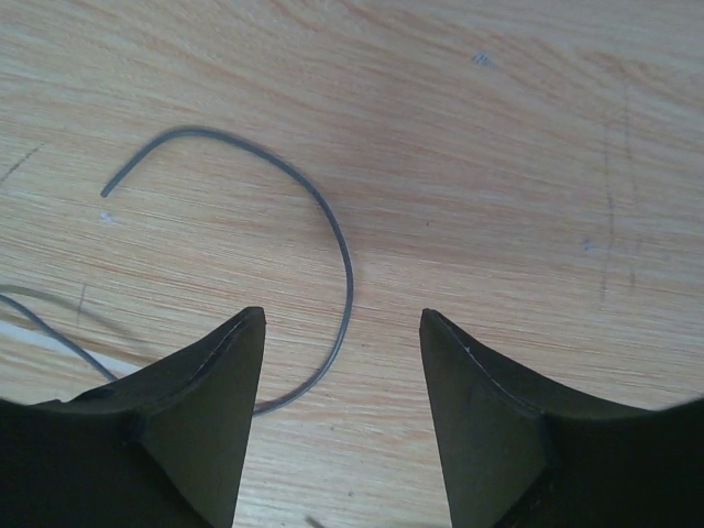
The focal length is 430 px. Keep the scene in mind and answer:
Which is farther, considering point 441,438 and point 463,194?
point 463,194

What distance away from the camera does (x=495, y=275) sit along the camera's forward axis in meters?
0.19

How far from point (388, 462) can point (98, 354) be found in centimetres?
13.9

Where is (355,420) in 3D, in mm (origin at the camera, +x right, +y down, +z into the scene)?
(1, 69, 194)

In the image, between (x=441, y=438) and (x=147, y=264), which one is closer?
(x=441, y=438)

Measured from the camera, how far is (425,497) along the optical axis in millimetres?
197

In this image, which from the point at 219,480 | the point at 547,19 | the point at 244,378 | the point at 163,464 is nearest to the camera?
the point at 163,464

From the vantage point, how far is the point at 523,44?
17.9 centimetres

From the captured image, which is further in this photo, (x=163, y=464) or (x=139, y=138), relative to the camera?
(x=139, y=138)

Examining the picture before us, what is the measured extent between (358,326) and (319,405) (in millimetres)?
40

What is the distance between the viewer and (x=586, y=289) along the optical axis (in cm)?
18.9

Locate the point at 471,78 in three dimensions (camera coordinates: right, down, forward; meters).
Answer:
(0.049, -0.079, 0.181)

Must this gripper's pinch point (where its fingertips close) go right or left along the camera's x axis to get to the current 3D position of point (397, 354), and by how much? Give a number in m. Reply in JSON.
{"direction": "right", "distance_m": 0.025}

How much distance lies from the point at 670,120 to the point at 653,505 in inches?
7.82

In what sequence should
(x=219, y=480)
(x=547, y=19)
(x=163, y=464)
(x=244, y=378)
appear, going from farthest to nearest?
1. (x=547, y=19)
2. (x=244, y=378)
3. (x=219, y=480)
4. (x=163, y=464)

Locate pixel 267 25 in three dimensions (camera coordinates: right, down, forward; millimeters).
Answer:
(-36, -100, 178)

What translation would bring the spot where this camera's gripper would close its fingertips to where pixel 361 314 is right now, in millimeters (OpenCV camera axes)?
(9, 3, 40)

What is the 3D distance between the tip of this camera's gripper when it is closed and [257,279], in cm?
5.4

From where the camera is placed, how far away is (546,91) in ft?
0.59

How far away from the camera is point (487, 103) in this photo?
18.2cm

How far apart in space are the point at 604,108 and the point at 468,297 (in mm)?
99

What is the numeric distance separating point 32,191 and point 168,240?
0.06 m

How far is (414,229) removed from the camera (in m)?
0.19

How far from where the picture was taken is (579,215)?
0.19 metres

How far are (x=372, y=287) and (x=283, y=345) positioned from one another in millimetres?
47

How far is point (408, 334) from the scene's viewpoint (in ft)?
0.62

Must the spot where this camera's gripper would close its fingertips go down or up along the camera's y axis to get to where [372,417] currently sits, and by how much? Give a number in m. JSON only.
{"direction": "down", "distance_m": 0.050}
